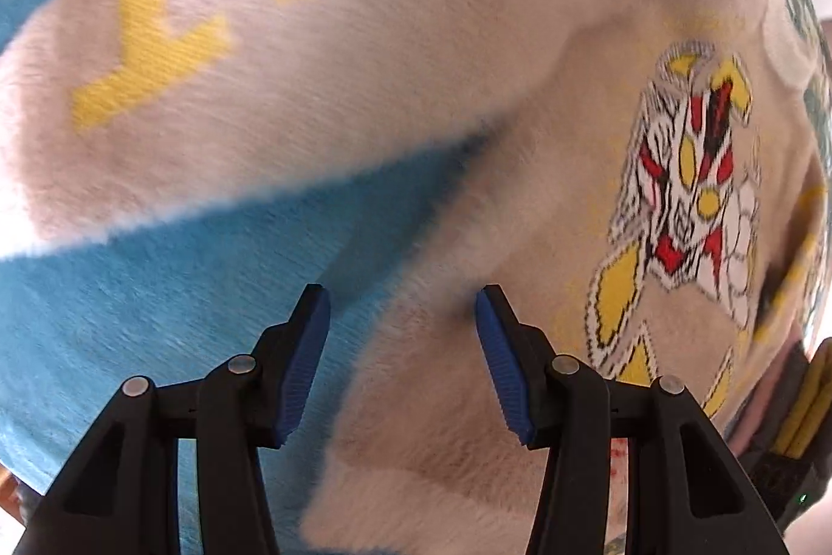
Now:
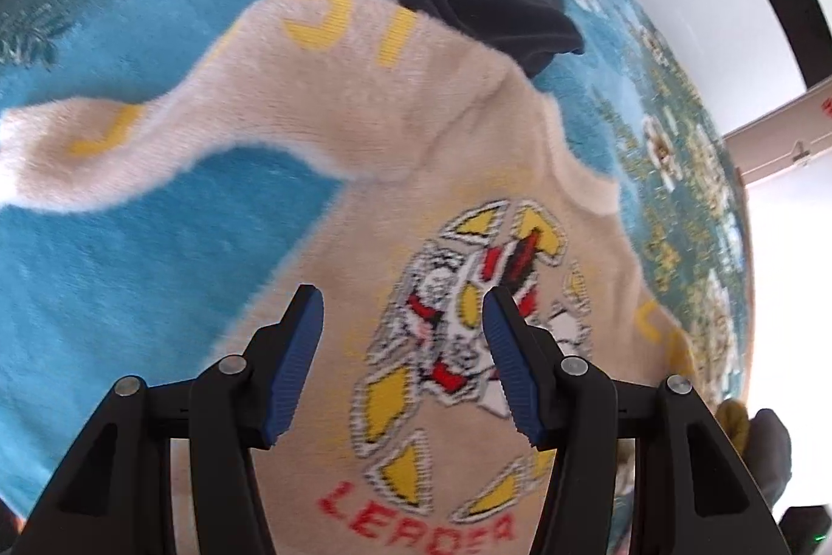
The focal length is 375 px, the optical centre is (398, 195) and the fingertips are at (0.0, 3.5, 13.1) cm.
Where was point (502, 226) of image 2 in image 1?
[700, 71]
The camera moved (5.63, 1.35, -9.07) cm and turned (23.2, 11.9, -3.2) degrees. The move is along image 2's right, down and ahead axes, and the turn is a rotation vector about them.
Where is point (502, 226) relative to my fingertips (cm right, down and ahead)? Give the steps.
Match in image 1: (700, 71)
Lens distortion: too large to triangulate
Depth by eye ≈ 28.6 cm
Right of the camera ≈ 8.1 cm
Down from the camera ≈ 2.4 cm
Offset = (right, down, depth) - fingertips = (8.1, 2.4, 28.6) - (0.0, 3.5, 13.1) = (8.1, -1.1, 15.5) cm
Would the fingertips close on that exact spot? no
